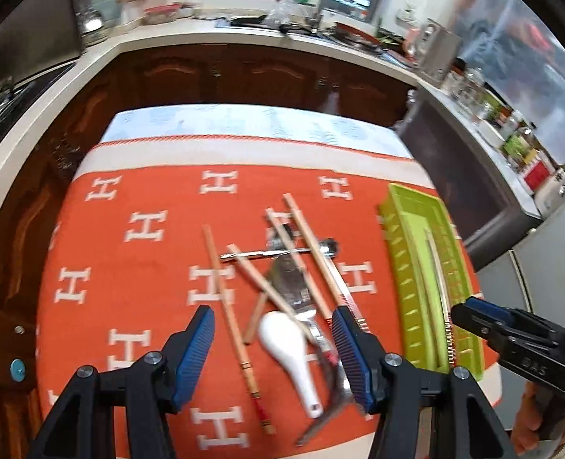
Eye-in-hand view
Tell me how far into the scene the white ceramic spoon @ [295, 350] sits, measured from the camera. Report lengths in cm. Digits only.
21.4

depth of the orange cloth @ [144, 282]
Report lengths in cm. Digits only.
23.1

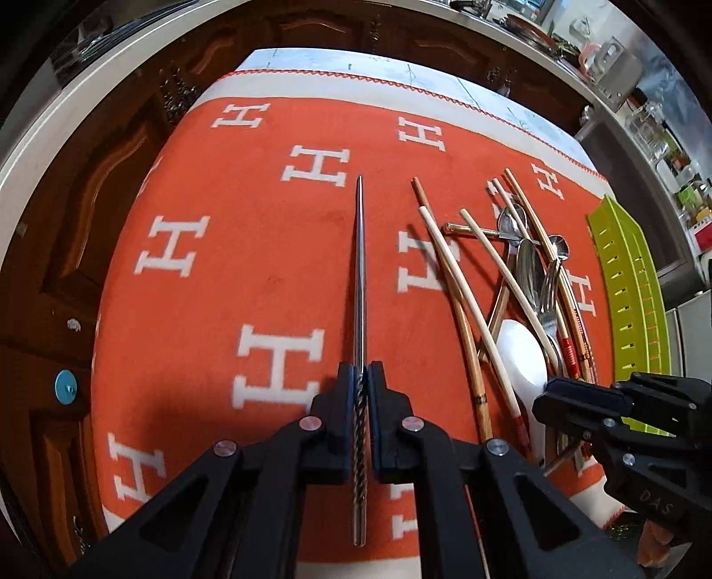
Tell me how far into the scene the metal chopstick @ [361, 267] sits, measured from the camera. Report lengths in cm. Digits only.
16.1

depth of the point at [550, 302]
Report lengths in cm. Digits only.
16.9

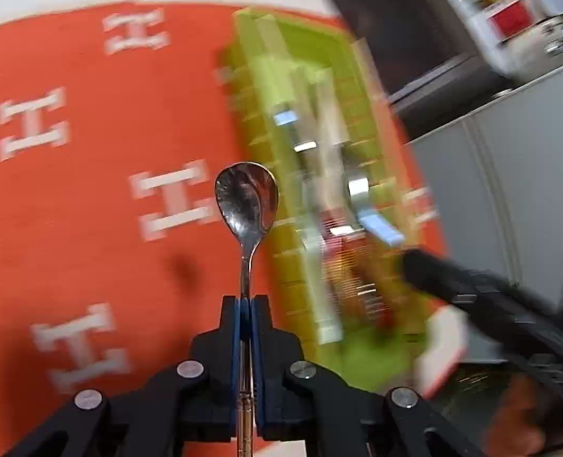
Tell me how far into the scene the tray @ [256, 40] sits, measured from the camera. Report lengths in cm. Digits only.
22.1

depth of the metal spoon @ [246, 199]
Report lengths in cm. Digits only.
12.9

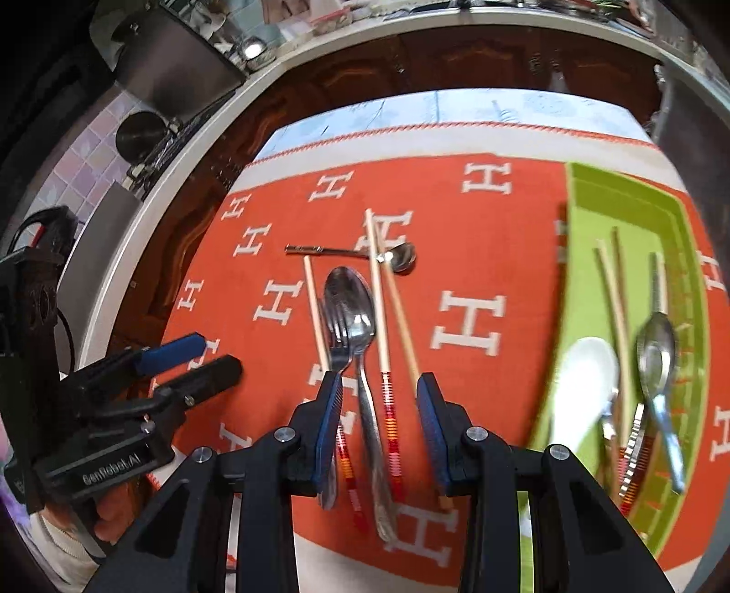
Tell me how far into the scene the large spoon @ [351, 305] sits, measured from the camera. Report lengths in cm. Digits only.
20.7

depth of the red-banded chopsticks @ [388, 401]
Report lengths in cm. Digits only.
18.2

